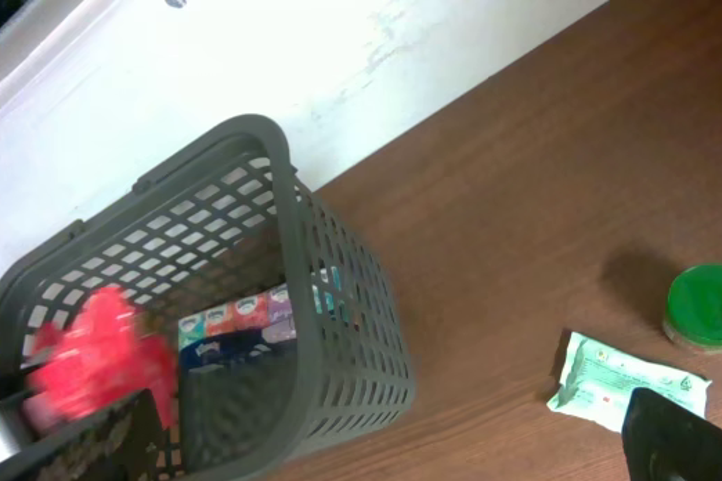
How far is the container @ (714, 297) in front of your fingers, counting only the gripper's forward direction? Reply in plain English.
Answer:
About 0.247 m along the axis.
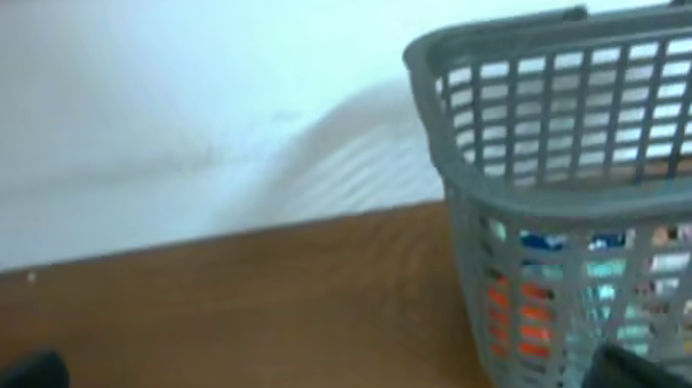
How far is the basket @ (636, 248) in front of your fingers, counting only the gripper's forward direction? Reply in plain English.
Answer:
About 0.170 m along the axis.
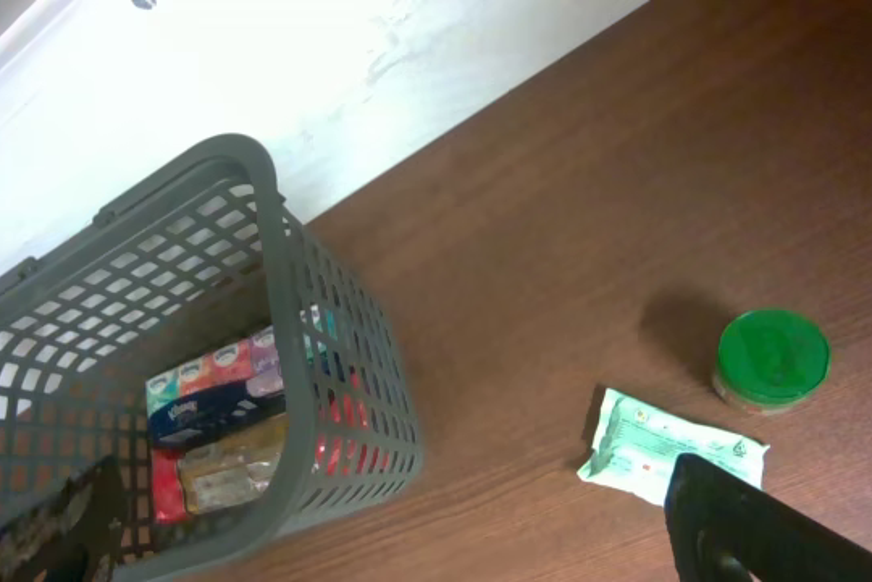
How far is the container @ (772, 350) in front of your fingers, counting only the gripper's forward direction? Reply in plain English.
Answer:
About 0.246 m along the axis.
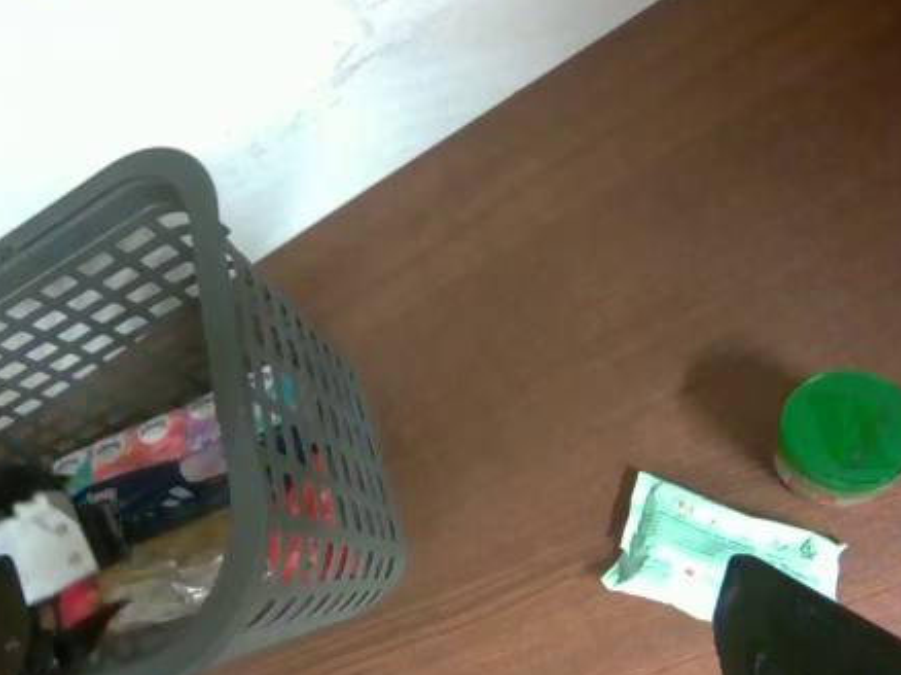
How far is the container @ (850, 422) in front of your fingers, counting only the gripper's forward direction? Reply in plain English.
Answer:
About 0.246 m along the axis.
